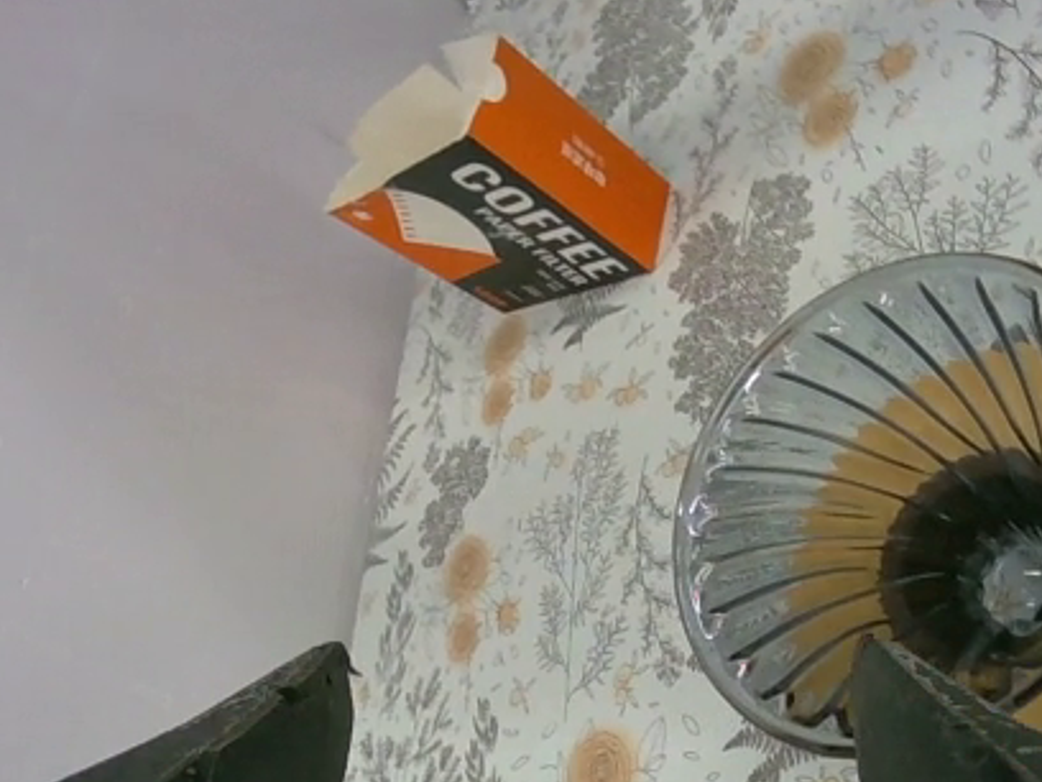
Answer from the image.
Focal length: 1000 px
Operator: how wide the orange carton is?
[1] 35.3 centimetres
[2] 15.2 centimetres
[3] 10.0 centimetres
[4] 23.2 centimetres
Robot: [2] 15.2 centimetres
